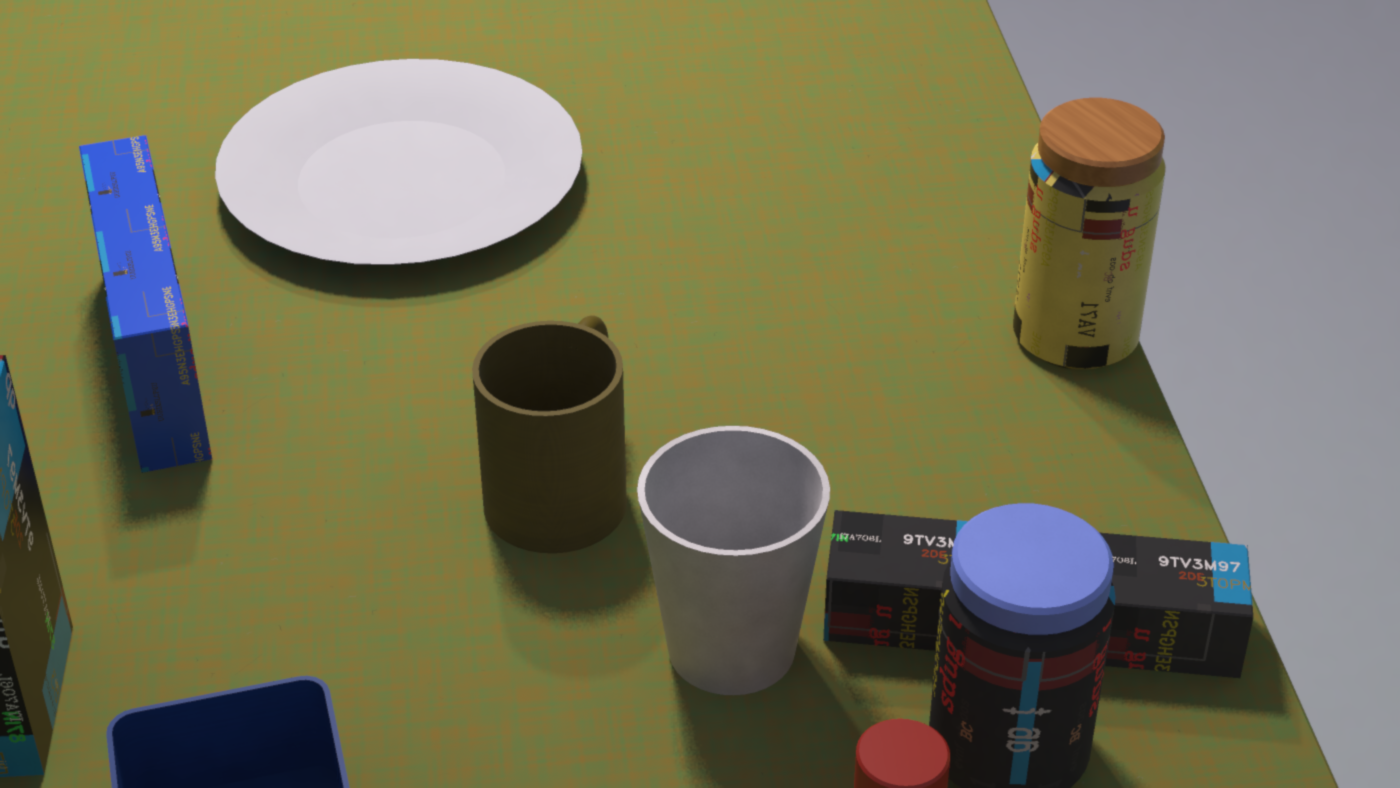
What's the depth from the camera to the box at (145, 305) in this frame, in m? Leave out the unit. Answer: 1.11
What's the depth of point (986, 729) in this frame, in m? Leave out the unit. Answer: 0.95
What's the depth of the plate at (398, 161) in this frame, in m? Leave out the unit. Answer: 1.35
